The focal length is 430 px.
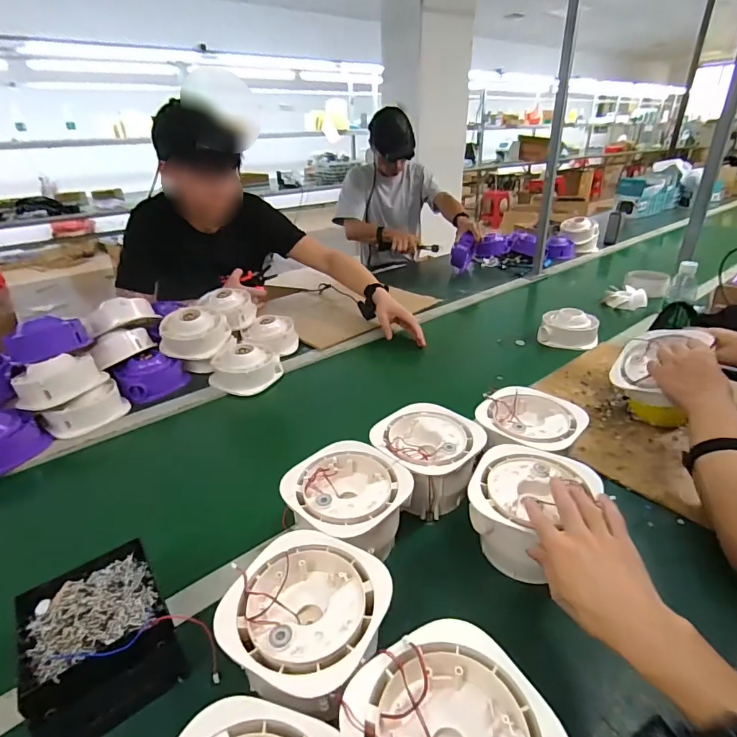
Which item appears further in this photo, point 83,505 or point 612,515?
point 83,505

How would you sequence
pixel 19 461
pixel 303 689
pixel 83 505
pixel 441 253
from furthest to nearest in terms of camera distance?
pixel 441 253
pixel 83 505
pixel 19 461
pixel 303 689

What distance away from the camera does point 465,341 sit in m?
1.124

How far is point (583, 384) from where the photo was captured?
88.1 centimetres

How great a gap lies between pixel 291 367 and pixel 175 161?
1.884ft

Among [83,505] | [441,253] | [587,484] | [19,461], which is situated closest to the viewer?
[587,484]

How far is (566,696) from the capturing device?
1.352 ft

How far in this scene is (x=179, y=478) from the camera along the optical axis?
0.963 metres

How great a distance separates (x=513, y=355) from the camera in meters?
1.088

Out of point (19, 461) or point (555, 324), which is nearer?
point (19, 461)

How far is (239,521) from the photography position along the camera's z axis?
1.041 m

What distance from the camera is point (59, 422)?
776 millimetres

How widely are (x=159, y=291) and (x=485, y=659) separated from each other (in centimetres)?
128.8

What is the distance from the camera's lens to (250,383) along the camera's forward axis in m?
0.883

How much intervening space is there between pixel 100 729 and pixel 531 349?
102.2 centimetres

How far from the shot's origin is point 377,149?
1.755 meters

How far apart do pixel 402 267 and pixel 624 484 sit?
164.3cm

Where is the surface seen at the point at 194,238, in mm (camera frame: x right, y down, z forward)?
(-531, -397, 1325)

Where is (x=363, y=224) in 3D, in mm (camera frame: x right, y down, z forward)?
(-21, -575, 1738)

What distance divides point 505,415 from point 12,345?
34.43 inches

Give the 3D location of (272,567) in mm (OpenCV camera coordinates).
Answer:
(-95, 195, 426)

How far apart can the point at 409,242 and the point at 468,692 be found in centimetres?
151.6

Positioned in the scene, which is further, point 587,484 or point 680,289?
point 680,289
